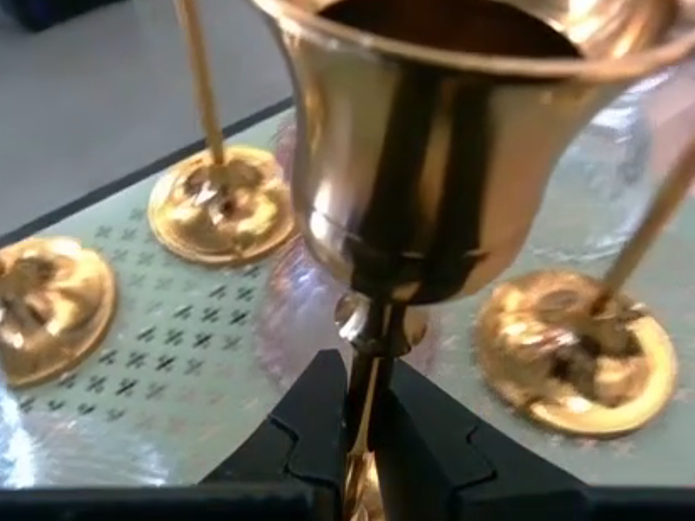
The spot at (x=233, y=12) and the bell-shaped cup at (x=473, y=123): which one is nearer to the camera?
The bell-shaped cup at (x=473, y=123).
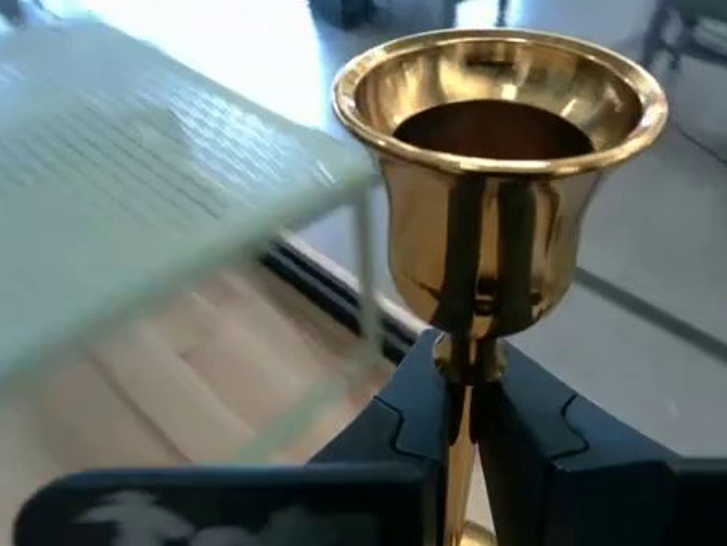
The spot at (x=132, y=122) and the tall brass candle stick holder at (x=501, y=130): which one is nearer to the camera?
The tall brass candle stick holder at (x=501, y=130).
